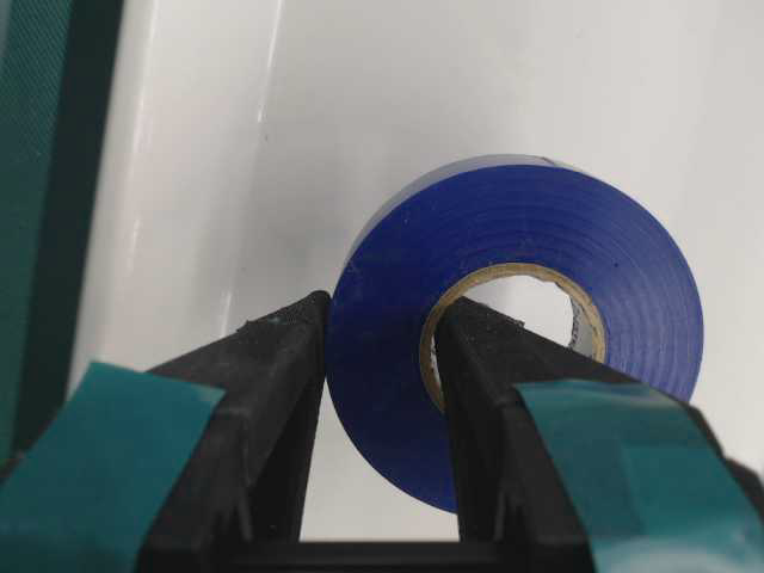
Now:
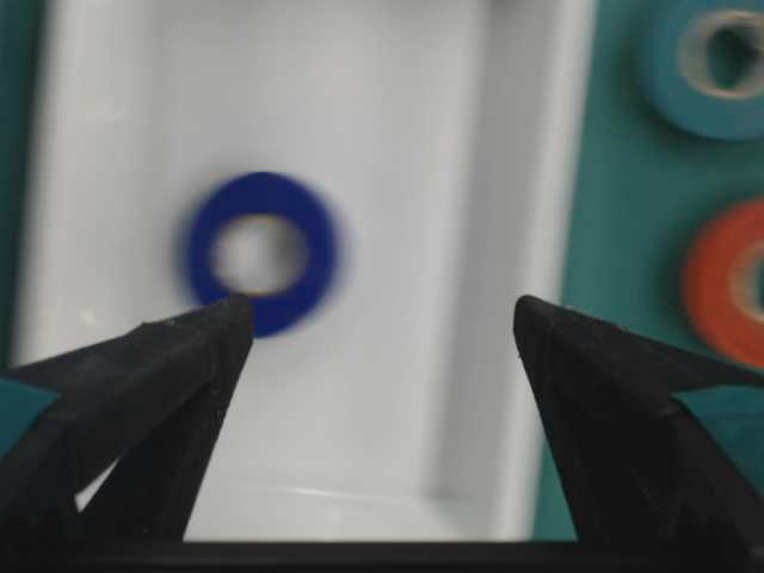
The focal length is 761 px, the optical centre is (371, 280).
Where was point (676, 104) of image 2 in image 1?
out of view
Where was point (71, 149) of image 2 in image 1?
[202, 40]
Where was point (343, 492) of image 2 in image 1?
out of view
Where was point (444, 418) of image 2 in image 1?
out of view
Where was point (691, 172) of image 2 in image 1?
out of view
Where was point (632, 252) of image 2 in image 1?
out of view
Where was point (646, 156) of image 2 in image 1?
out of view
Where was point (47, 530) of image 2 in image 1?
on the gripper
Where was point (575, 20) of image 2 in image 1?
out of view
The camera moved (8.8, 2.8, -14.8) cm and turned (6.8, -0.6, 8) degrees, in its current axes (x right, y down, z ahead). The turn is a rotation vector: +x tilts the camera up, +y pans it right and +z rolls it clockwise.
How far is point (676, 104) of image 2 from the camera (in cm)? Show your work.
Match in image 1: out of view, so can't triangulate
Depth by eye ~ 32.2 cm
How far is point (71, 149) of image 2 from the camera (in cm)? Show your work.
Match in image 1: (202, 40)
Lens distortion: small
With the camera's turn undone = (202, 40) rotated by (-6.8, 0.6, -8) degrees = (190, 161)
Disparity in x = 190 - 71 = 119 px
Pixels from centre = 190 - 371 = -181 px
Depth = (focal length * move right - pixels from centre * move ahead) / disparity = (761 * 8.8 - (-181) * (-14.8)) / 119 = (6696.8 - 2678.8) / 119 = 4018 / 119 = 33.8 cm
